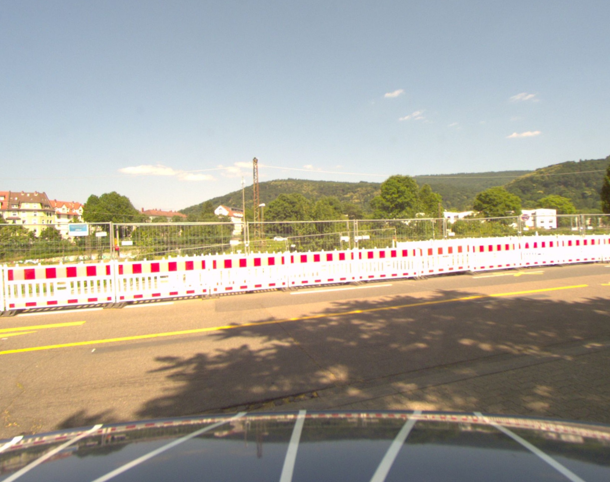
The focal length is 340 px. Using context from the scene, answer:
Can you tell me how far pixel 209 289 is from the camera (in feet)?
30.7

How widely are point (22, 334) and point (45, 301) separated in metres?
3.62

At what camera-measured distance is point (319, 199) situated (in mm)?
28618

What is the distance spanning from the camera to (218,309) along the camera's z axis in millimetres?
8193

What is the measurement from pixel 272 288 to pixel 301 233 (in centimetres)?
1790

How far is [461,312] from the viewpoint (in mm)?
7101

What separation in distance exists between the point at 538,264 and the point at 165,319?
42.4 feet

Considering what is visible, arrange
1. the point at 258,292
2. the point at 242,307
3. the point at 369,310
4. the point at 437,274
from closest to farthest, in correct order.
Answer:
the point at 369,310, the point at 242,307, the point at 258,292, the point at 437,274

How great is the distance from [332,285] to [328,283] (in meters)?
0.16

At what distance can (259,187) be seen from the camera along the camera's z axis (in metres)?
36.7

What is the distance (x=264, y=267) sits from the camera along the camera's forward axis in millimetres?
9313

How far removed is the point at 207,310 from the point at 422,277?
653 cm

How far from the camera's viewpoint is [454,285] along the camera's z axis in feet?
33.4

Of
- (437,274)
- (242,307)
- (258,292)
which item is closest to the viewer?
(242,307)

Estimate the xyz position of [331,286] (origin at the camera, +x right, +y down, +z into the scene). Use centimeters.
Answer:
(76, 132, 1002)

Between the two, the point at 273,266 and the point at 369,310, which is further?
the point at 273,266

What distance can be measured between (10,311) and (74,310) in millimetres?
1204

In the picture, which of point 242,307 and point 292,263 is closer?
point 242,307

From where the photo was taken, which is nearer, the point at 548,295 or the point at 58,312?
the point at 58,312

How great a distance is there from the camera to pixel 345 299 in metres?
8.98

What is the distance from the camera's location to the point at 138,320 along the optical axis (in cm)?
745

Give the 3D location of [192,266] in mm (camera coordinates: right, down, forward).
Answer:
(-2850, 642, 8551)

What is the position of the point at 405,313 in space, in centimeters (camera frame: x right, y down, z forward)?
(212, 152, 718)
